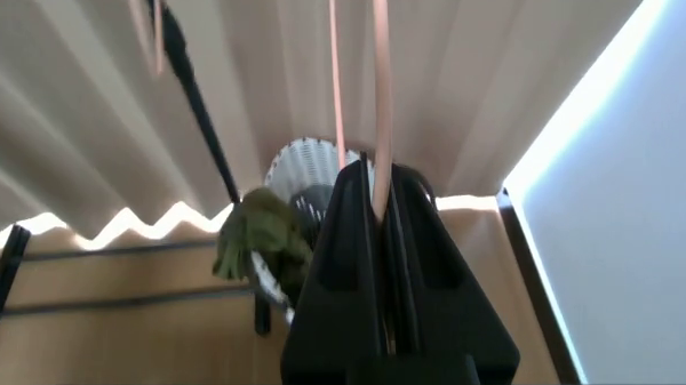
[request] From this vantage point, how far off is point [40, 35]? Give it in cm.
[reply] 59.1
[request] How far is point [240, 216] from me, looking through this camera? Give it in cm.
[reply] 63.1
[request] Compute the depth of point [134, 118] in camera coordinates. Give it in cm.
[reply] 79.3
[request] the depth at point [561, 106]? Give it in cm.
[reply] 87.0
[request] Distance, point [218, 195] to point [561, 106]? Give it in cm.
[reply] 94.8
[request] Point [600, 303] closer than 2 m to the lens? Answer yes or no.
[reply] Yes
